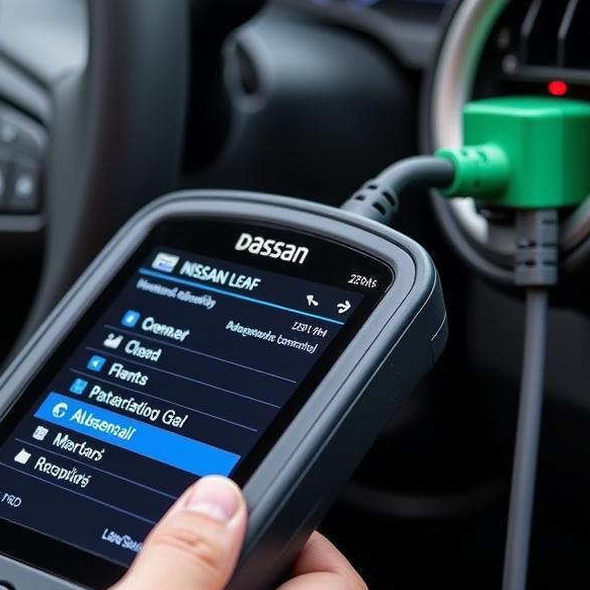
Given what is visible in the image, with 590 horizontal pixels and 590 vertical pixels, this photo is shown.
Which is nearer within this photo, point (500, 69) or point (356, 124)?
point (500, 69)

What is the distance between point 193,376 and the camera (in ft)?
1.94

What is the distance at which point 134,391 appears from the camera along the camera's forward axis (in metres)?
0.60

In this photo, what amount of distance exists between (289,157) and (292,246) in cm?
32

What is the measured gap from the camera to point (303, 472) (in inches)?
20.4

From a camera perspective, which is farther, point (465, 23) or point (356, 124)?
point (356, 124)

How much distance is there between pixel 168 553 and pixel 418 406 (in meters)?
0.54

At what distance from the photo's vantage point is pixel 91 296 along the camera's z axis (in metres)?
0.64

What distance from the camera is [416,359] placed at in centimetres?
55

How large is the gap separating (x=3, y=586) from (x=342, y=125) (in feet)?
1.52

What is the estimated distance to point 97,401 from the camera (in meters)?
0.61

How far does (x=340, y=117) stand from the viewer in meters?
0.93

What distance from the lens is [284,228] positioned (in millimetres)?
618

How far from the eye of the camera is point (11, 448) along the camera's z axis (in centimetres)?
61

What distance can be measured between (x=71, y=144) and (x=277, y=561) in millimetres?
251

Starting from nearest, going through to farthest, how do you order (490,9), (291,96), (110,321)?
(110,321) → (490,9) → (291,96)

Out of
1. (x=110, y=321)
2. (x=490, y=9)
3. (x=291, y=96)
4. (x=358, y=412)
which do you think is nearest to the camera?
(x=358, y=412)

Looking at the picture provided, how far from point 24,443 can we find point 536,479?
0.36 meters

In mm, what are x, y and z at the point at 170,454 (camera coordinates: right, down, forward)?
(-48, 62, 570)

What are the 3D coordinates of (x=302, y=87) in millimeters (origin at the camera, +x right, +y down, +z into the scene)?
(4, -130, 924)

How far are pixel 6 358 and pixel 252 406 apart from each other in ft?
1.19

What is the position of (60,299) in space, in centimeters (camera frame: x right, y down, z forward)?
(-11, 0, 67)

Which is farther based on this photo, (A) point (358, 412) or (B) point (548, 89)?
(B) point (548, 89)
